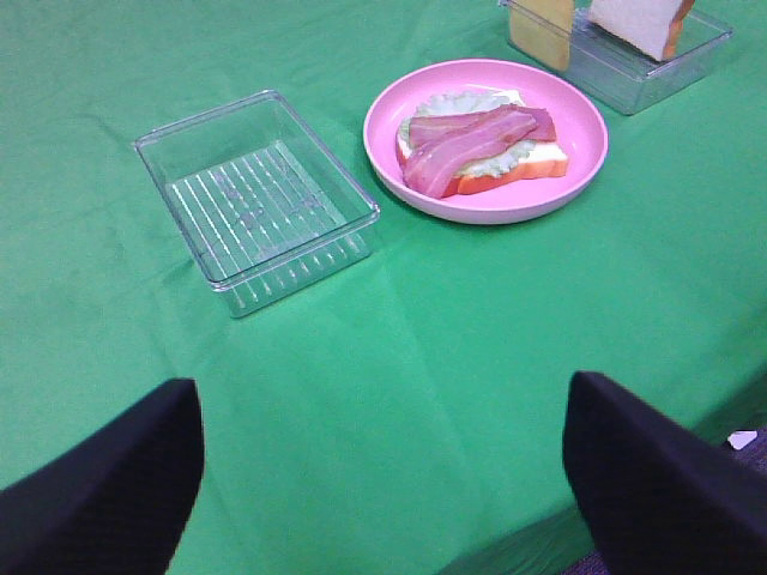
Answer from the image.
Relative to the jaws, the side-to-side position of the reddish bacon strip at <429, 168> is 5 cm right.
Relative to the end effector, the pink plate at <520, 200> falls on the right.
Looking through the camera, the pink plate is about 50 cm away.
